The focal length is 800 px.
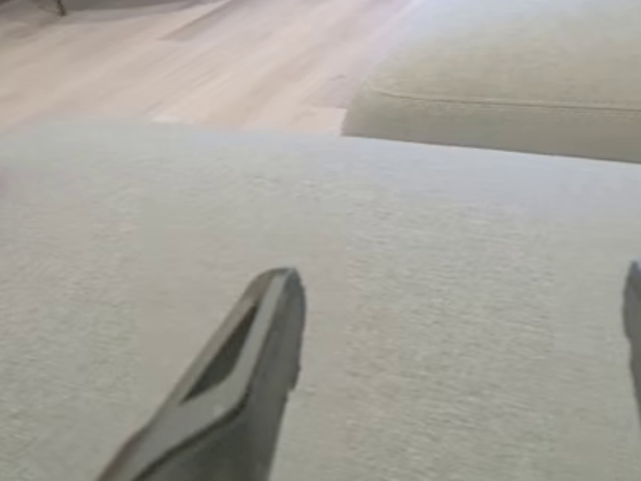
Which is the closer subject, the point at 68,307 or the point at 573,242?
the point at 573,242

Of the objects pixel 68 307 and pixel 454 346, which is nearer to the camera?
pixel 454 346

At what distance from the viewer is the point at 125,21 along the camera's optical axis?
2.247m

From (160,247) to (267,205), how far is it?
0.062 metres

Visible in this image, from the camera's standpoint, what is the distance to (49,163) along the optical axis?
577 mm

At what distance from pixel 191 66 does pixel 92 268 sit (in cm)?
148.9

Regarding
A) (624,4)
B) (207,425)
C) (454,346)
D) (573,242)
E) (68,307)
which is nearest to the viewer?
(207,425)

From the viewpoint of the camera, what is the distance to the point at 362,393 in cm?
30.9

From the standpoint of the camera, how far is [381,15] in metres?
2.002

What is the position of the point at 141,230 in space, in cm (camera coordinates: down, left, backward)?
(-0.6, 9.6, -45.6)

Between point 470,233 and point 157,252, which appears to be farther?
point 157,252

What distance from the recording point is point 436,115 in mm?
667

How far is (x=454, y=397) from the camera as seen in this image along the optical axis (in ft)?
0.967

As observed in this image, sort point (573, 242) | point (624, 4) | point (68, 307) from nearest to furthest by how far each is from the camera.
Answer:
1. point (573, 242)
2. point (68, 307)
3. point (624, 4)

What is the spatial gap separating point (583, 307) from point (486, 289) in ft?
0.145

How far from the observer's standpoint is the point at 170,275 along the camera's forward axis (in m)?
0.409

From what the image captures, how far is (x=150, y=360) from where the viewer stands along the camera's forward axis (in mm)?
353

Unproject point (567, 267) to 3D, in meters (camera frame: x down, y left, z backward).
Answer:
(0.012, -0.112, -0.350)

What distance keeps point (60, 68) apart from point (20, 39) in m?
0.353

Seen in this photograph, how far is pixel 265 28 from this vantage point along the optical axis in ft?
6.656

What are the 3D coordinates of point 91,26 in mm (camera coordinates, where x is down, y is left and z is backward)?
(-574, 605, -2237)

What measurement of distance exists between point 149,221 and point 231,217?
0.047 meters

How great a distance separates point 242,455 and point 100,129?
574mm
